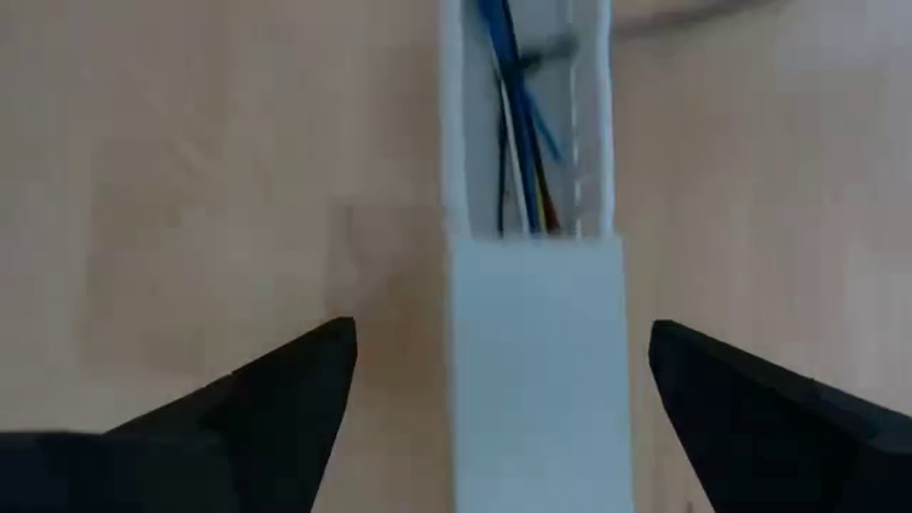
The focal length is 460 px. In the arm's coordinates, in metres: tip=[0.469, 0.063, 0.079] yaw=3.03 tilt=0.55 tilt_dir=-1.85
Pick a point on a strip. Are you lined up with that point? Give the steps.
Strip: at (535, 356)
Going straight down, the gripper lands at: (484, 338)
Gap right in the image ≈ 0.016 m
Gap up in the image ≈ -0.005 m
Image right, in the arm's axes = (cos(yaw), sin(yaw)) = (cos(3.03), sin(3.03)) = (-0.994, 0.111)
Image up, in the arm's axes = (-sin(yaw), cos(yaw)) = (-0.111, -0.994)
Move = gap right * image right + gap up * image up = 0.016 * (-0.994, 0.111) + (-0.005) * (-0.111, -0.994) = (-0.015, 0.007) m
Target = tip + move = (0.469, 0.063) + (-0.015, 0.007) = (0.454, 0.070) m
Length of the move = sqrt((-0.015)^2 + 0.007^2) = 0.017 m
Lined up (within 0.02 m)? 0.017 < 0.02, so yes
